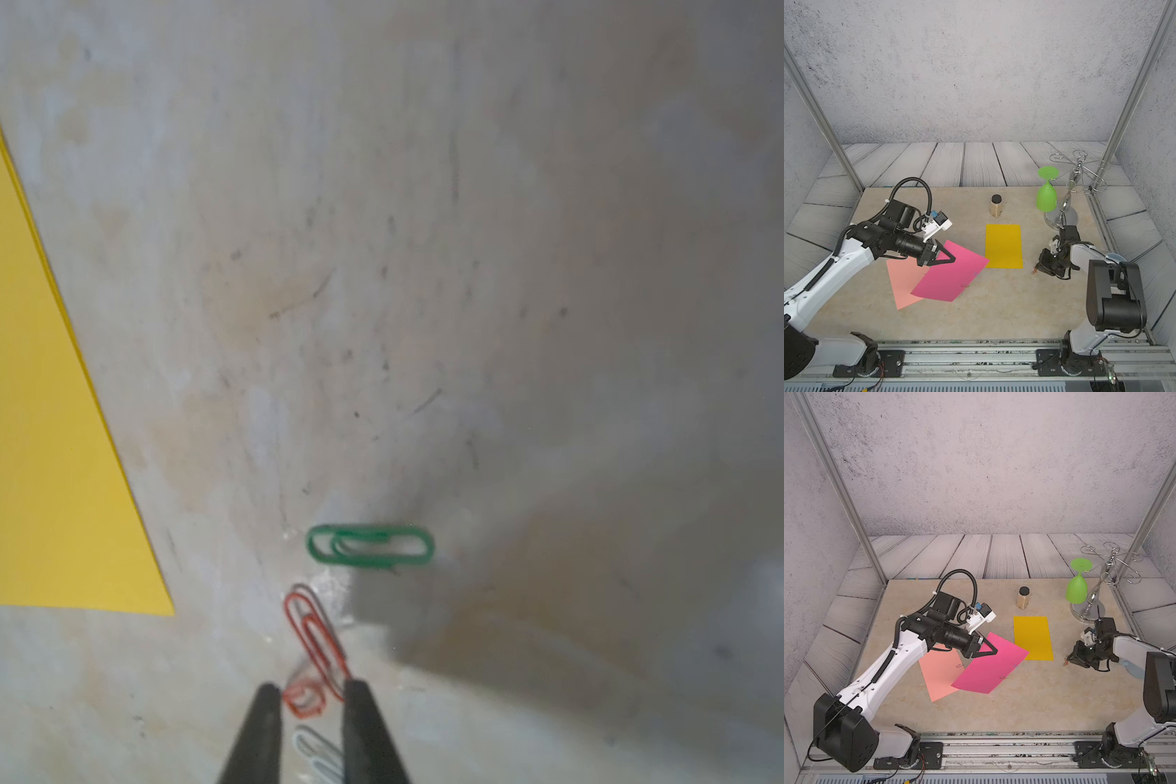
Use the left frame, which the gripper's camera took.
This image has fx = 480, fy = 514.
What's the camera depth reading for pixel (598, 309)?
About 71 millimetres
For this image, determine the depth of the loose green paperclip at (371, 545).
About 93 millimetres
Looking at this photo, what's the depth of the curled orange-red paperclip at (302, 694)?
About 111 millimetres
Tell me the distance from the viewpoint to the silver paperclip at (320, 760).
About 115 millimetres
